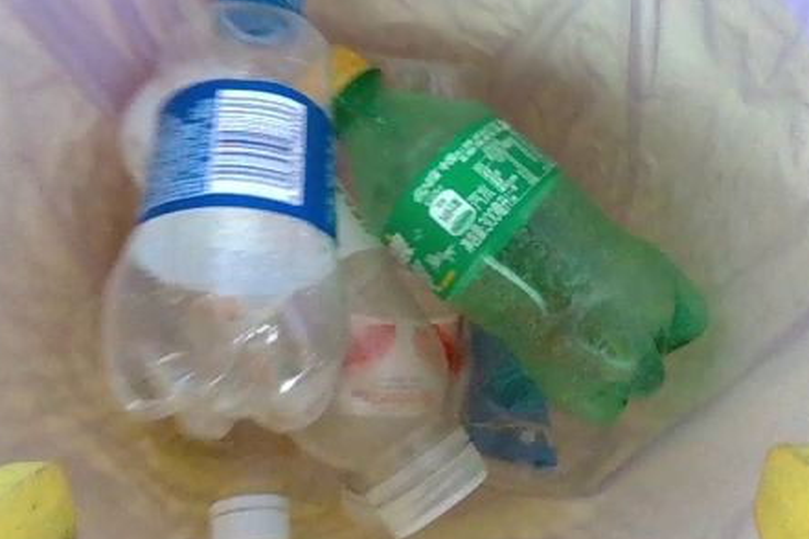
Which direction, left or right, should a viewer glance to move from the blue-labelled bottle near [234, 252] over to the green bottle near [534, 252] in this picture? Right.
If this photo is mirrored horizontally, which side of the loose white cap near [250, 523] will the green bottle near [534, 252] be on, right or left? Left.
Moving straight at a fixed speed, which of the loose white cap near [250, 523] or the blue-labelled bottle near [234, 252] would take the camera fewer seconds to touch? The blue-labelled bottle.
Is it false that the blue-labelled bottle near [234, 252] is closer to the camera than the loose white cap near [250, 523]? No.
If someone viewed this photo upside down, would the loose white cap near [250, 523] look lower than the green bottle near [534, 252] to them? No.
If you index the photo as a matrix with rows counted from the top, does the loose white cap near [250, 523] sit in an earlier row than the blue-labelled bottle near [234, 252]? No.
